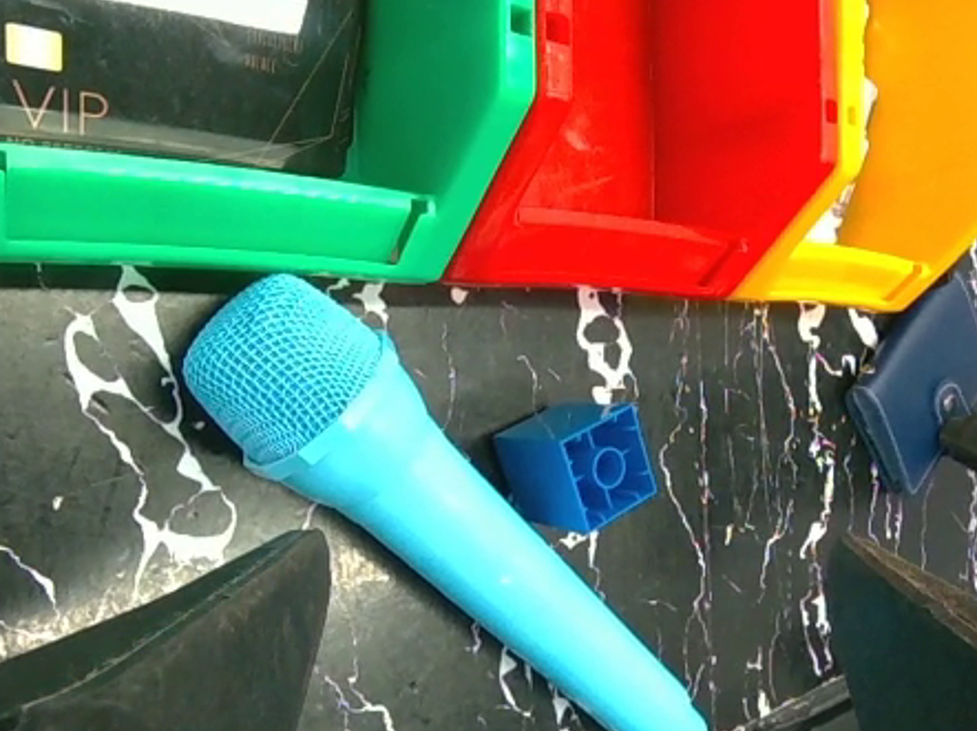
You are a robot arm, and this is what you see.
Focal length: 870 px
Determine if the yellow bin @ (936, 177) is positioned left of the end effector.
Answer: no
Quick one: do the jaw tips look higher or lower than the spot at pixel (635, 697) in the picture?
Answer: higher
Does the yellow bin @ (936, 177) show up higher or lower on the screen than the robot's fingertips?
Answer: higher
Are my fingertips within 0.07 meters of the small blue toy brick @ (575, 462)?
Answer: no
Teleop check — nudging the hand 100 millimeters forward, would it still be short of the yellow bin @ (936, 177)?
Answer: yes
